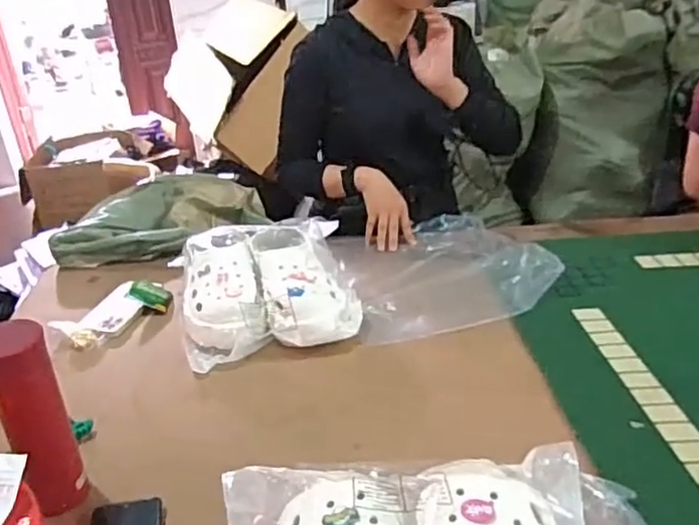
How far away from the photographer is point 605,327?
96.3cm

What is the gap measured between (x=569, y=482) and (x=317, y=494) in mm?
215

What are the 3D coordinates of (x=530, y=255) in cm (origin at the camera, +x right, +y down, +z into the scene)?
(29.3, -0.9, 112.9)

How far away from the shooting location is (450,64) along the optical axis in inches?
49.80

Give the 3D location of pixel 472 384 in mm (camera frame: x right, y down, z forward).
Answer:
(154, 160, 867)

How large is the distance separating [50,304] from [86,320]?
12.9cm

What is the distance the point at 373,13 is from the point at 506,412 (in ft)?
2.79

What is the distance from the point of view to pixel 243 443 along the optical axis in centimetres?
78.1

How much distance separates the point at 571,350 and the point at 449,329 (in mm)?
167

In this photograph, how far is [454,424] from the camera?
0.81 metres

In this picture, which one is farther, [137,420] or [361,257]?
[361,257]

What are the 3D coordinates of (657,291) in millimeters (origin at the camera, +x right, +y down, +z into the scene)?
(471, 47, 1084)

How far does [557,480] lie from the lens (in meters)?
0.58

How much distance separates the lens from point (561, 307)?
1044mm

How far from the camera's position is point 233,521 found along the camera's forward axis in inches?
22.21

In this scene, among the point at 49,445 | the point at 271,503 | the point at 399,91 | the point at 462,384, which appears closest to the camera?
the point at 271,503

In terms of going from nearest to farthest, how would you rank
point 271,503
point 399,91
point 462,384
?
point 271,503 < point 462,384 < point 399,91

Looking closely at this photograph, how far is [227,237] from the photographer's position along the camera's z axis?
3.463 ft

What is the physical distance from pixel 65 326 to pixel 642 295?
902 millimetres

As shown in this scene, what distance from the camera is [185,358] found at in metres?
0.92

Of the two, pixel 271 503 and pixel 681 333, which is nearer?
pixel 271 503

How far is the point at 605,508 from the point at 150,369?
0.60 metres
